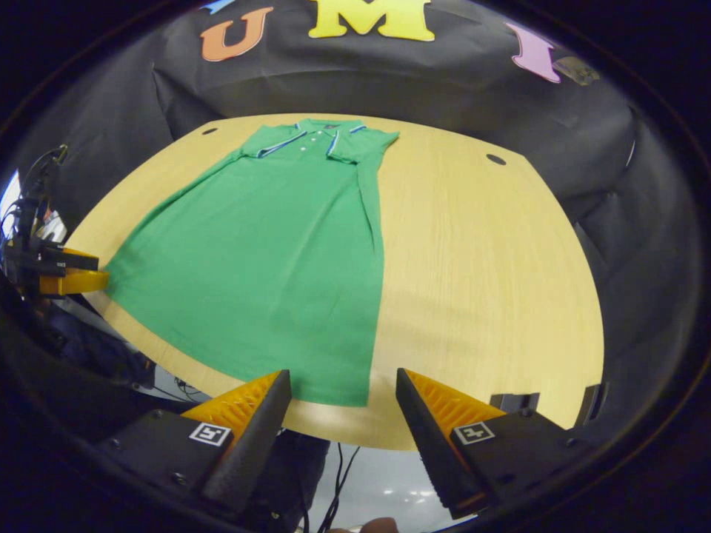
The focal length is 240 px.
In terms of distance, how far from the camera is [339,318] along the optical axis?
20.5cm

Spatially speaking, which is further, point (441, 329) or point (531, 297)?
point (531, 297)

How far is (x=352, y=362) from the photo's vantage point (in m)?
0.182

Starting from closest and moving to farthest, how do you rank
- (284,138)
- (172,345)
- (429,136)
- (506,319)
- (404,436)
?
(404,436) → (172,345) → (506,319) → (284,138) → (429,136)

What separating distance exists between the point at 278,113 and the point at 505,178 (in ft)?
2.343

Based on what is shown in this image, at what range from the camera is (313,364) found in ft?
0.584

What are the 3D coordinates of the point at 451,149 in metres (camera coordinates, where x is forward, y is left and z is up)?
(0.454, -0.226, 0.308)

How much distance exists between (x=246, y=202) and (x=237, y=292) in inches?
6.43

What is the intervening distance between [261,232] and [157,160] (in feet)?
1.960

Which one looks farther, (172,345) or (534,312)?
(534,312)

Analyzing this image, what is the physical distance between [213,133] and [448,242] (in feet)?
2.451

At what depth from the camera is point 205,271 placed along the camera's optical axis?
22.6 cm

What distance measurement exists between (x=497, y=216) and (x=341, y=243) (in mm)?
246

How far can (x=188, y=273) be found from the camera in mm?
223

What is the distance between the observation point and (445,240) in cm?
27.1

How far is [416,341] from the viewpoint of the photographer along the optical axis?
195 millimetres

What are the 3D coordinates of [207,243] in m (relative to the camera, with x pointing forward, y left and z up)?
(0.250, 0.181, 0.033)

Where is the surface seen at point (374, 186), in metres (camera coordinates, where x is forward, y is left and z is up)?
(0.328, -0.029, 0.133)

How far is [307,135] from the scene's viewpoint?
449mm

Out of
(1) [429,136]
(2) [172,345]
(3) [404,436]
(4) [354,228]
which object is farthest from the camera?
(1) [429,136]

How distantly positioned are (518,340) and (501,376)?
0.159 ft

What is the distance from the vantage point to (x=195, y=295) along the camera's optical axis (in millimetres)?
207

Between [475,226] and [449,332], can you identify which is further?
[475,226]
